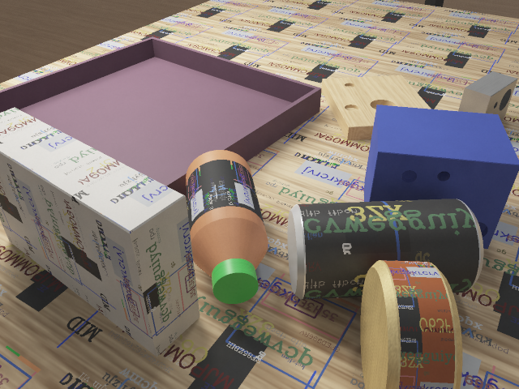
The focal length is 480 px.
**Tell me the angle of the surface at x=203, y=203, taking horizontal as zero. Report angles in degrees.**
about 34 degrees

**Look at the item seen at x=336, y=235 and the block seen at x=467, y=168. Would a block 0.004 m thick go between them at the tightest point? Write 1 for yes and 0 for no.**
1

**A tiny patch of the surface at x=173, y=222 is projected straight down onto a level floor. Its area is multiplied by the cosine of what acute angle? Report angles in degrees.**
about 90 degrees

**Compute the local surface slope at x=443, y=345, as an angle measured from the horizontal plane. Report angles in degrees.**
about 38 degrees

